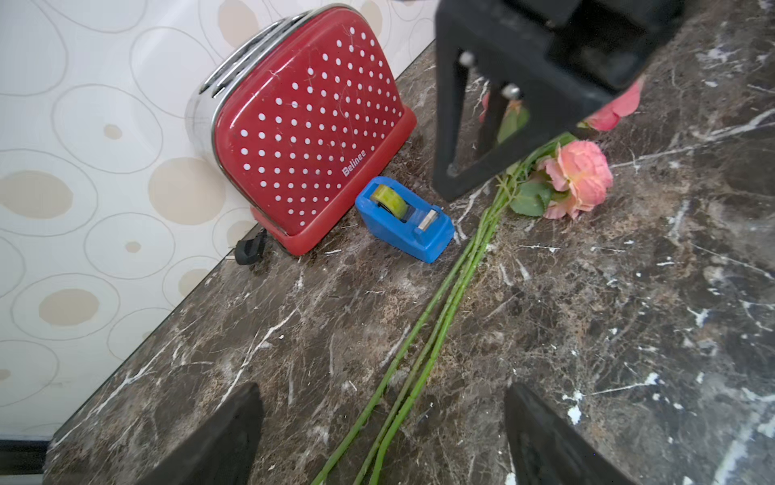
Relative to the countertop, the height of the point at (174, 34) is 23.9 cm.
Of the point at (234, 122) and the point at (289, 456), the point at (234, 122) is higher.
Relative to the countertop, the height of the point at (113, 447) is 0.0 cm.
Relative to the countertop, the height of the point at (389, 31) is 5.7 cm.
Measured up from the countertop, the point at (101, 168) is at 18.6 cm.
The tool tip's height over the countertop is 16.4 cm.
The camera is 26.3 cm above the countertop.
